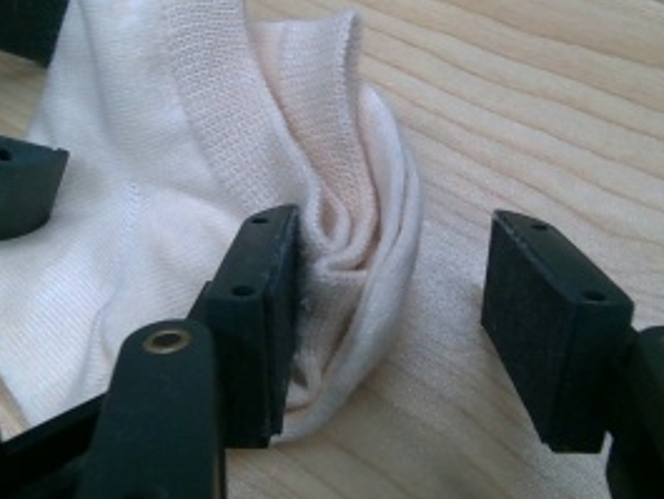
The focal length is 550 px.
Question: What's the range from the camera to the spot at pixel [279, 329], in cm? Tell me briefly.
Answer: The depth is 7.7 cm.

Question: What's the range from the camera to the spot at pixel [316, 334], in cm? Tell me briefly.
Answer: The depth is 9.5 cm.

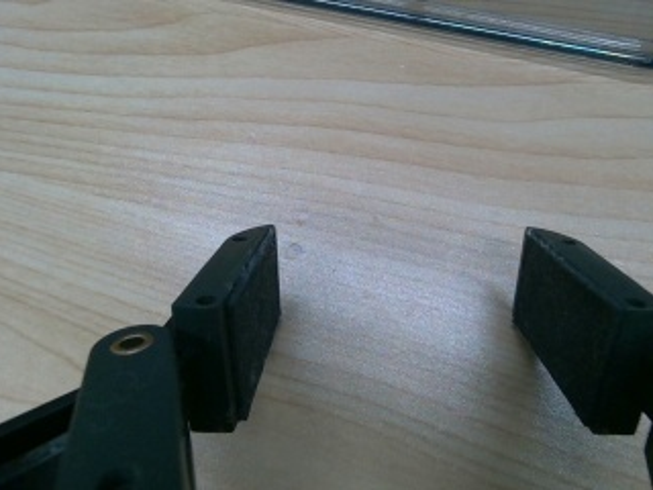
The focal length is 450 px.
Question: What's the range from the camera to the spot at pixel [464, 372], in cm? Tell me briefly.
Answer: The depth is 9.7 cm.

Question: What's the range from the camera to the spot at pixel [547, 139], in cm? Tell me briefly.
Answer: The depth is 12.8 cm.

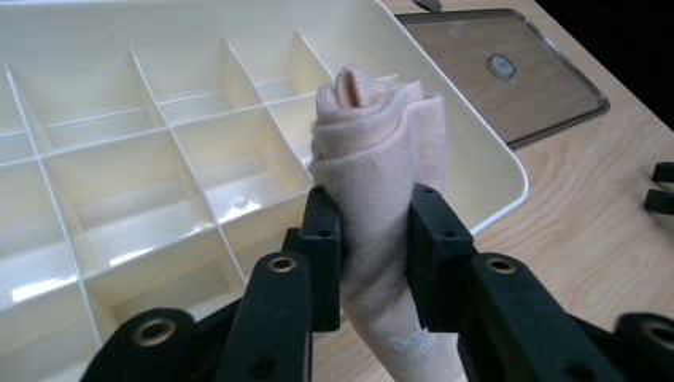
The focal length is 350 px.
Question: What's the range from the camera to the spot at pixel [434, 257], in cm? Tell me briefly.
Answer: The depth is 7.5 cm.

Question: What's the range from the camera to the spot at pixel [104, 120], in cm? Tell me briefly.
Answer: The depth is 22.4 cm.

